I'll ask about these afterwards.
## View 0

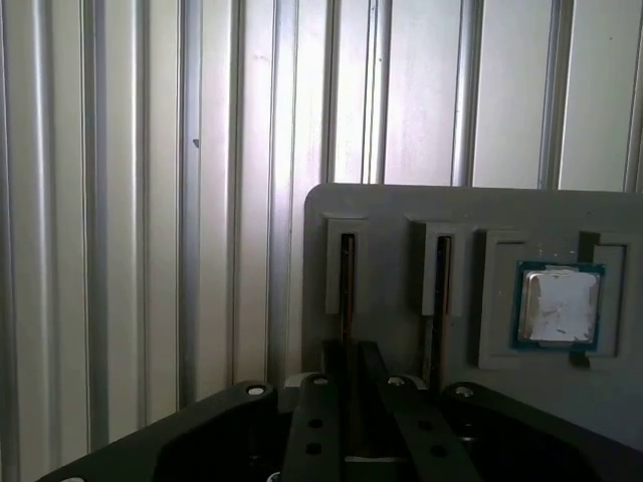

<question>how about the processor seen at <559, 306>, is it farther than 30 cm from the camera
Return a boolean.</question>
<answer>False</answer>
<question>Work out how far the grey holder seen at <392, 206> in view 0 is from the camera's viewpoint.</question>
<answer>About 16.4 cm</answer>
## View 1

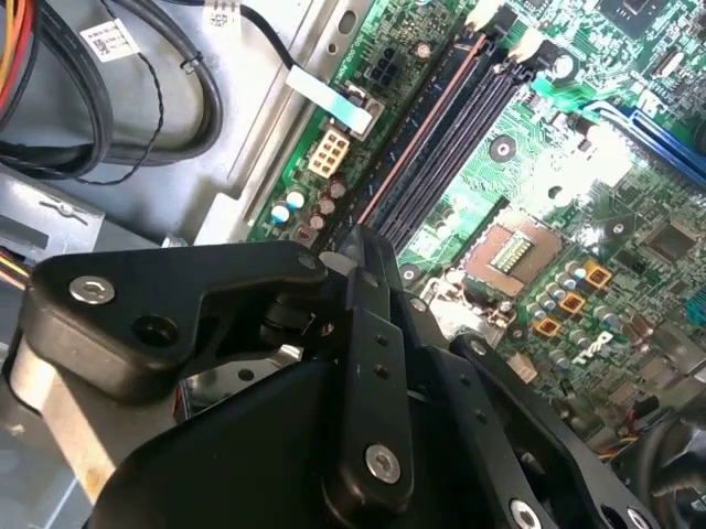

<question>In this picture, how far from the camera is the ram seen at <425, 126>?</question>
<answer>About 15.7 cm</answer>
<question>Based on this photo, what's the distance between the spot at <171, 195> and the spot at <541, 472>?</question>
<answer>About 19.7 cm</answer>
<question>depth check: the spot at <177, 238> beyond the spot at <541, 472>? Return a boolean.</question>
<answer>True</answer>
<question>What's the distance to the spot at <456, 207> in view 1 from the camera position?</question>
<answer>About 20.9 cm</answer>
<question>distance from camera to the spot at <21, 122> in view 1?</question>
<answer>About 19.7 cm</answer>
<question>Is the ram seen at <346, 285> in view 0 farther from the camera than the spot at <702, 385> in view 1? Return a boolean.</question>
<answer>False</answer>
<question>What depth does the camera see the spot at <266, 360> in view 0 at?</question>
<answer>About 17.9 cm</answer>
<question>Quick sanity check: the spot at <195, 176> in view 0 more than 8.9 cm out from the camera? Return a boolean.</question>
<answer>True</answer>
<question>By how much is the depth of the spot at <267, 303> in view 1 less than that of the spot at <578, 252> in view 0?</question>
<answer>6.5 cm</answer>
